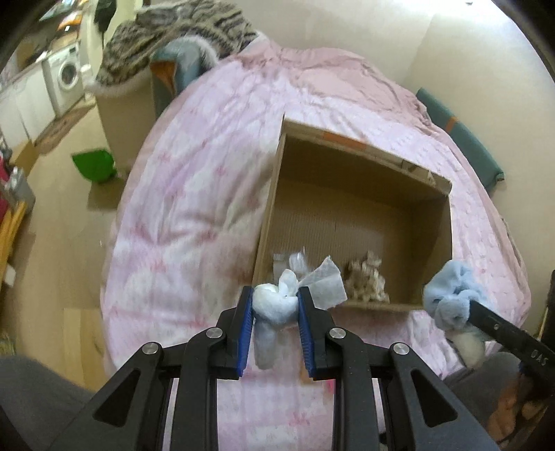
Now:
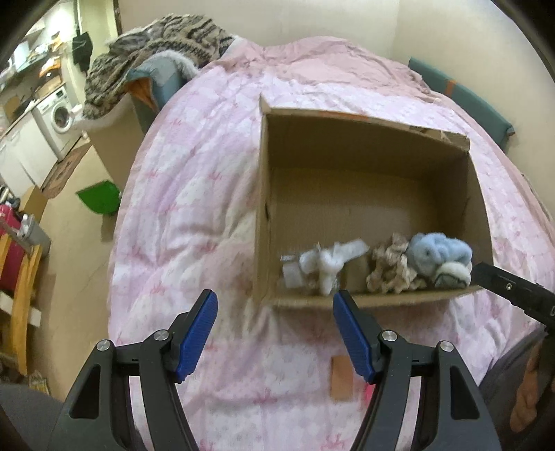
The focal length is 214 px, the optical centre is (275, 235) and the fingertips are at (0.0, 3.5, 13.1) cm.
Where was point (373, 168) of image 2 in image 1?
[362, 193]
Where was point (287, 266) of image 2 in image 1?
[277, 264]
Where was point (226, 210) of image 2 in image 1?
[228, 205]
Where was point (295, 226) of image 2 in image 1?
[287, 231]
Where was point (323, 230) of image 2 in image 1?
[311, 238]
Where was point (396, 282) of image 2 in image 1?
[366, 291]
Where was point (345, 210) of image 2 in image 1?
[332, 224]
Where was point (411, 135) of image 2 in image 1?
[400, 173]
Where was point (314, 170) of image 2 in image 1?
[311, 185]
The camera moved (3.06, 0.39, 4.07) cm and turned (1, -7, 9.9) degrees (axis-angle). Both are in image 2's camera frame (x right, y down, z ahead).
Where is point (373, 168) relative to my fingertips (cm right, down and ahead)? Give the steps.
Match in image 1: (362, 193)
Lens distortion: too large to triangulate
Depth by eye ~ 27.7 cm
Right of the camera ~ 14.4 cm
Down from the camera ~ -9.8 cm
Offset = (right, down, depth) - fingertips = (14.4, -9.8, 27.7) - (0.0, 3.5, 13.1) = (14.4, -13.3, 14.6) cm
Is that point where the fingertips would close? no
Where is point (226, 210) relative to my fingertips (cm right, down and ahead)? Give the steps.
Match in image 1: (228, 205)
Lens distortion: small
With the camera's turn undone = (228, 205) rotated by (-1, 7, -9.9) degrees = (251, 215)
Disparity in x = 251 - 226 = 25 px
Pixels from centre = 251 - 275 = -24 px
Depth = (focal length * move right - pixels from centre * move ahead) / disparity = (214 * 3.06 - (-24) * 4.07) / 25 = (654.84 - (-97.68)) / 25 = 752.52 / 25 = 30.1 cm
Right of the camera = (x - centre x) * depth / focal length = (226 - 275) * 30.1 / 214 = -6.9 cm
Down from the camera = (y - centre y) * depth / focal length = (210 - 235) * 30.1 / 214 = -3.5 cm
Offset = (right, down, depth) - fingertips = (-6.9, -3.5, 30.1) - (0.0, 3.5, 13.1) = (-6.9, -7.0, 17.0) cm
Is that point where the fingertips would close? no
